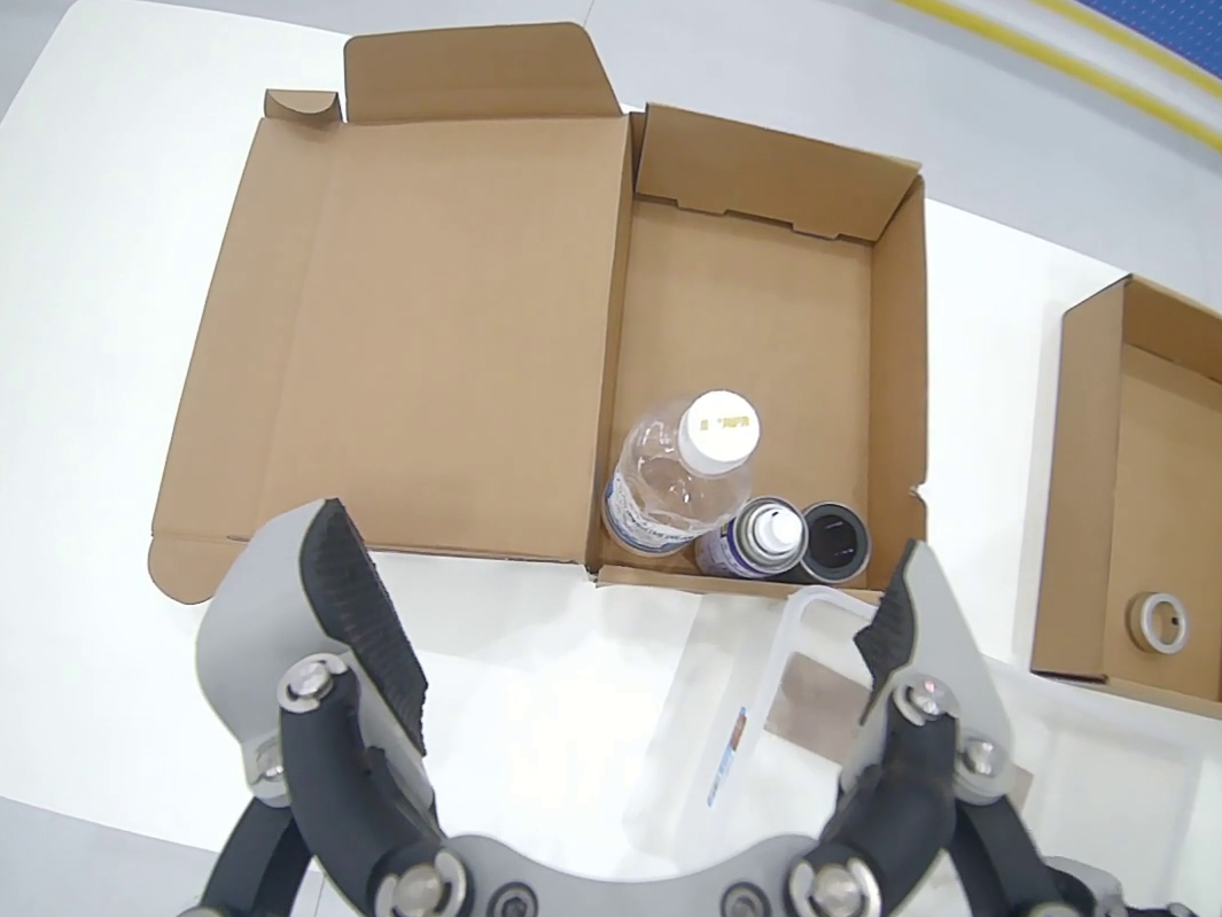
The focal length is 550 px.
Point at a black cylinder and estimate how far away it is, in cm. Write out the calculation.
Location: (832, 545)
Opposite edges: (825, 583), (843, 505)
Apparent size = sqrt((843 - 825)^2 + (583 - 505)^2) = 80 px
True size: about 5.0 cm
Depth = focal length * true size / apparent size = 550 * 5.0 / 80 = 34.4 cm
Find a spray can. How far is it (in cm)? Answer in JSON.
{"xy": [757, 541], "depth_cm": 29.5}
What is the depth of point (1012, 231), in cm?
48.2
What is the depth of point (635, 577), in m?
0.322
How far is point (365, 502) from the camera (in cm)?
32.5
